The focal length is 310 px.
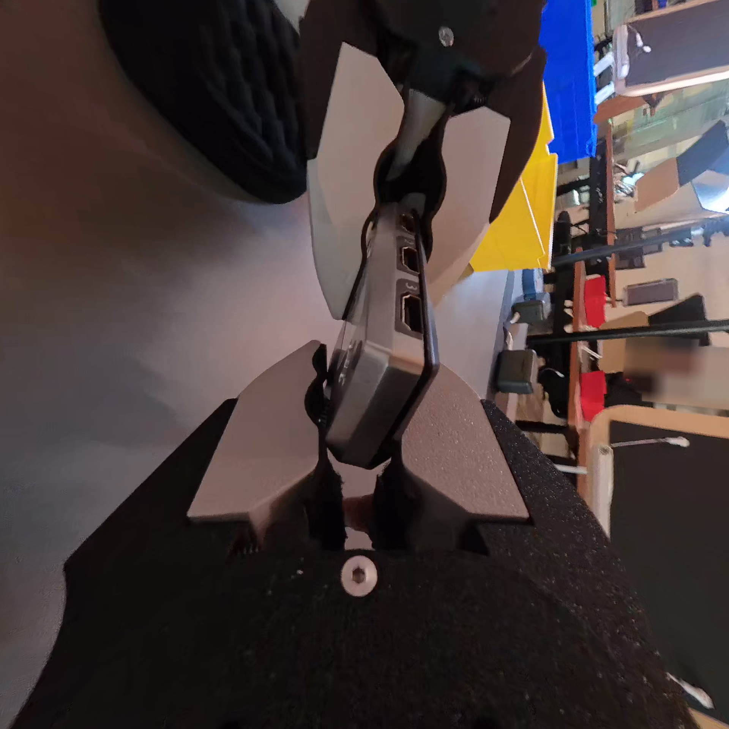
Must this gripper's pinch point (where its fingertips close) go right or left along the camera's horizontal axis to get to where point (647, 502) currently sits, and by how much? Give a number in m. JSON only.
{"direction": "right", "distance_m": 0.347}

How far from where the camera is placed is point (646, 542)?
14.11 inches

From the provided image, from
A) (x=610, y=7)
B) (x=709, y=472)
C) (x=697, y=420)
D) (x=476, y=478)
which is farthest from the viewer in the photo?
(x=610, y=7)

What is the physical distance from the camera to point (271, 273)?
20.5cm

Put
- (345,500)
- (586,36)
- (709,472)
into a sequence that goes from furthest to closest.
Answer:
(586,36)
(709,472)
(345,500)

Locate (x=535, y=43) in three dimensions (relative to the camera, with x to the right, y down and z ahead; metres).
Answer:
(0.065, -0.122, 0.116)

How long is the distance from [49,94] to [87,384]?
0.395 feet

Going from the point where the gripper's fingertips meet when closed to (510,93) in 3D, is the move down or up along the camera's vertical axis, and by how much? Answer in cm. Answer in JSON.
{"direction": "up", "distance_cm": 9.8}

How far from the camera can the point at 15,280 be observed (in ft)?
0.39

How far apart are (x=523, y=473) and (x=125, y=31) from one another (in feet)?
0.77

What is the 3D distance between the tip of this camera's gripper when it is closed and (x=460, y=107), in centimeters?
10.5

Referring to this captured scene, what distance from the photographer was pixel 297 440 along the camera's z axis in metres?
0.08

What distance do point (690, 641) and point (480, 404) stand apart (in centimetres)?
46.5

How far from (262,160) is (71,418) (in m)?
0.17

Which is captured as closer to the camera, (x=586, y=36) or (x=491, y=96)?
(x=491, y=96)

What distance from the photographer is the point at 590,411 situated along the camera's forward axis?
70.02 inches

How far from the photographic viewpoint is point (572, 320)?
191.1 cm

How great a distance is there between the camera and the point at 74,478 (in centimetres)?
13.0

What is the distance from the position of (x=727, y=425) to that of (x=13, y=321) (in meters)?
0.66

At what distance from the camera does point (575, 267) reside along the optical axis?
75.27 inches

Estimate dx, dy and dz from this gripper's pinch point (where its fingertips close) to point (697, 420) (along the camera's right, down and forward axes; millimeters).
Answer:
(434, 81, 253)

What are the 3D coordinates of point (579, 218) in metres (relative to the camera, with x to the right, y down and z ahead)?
(2.097, -1.429, 2.987)

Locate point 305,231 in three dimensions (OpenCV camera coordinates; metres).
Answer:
(-0.044, -0.098, 0.227)

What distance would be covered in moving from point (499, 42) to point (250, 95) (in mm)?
133

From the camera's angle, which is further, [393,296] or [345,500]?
[345,500]

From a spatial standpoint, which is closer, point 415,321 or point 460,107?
point 415,321

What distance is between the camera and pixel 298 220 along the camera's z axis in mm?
222
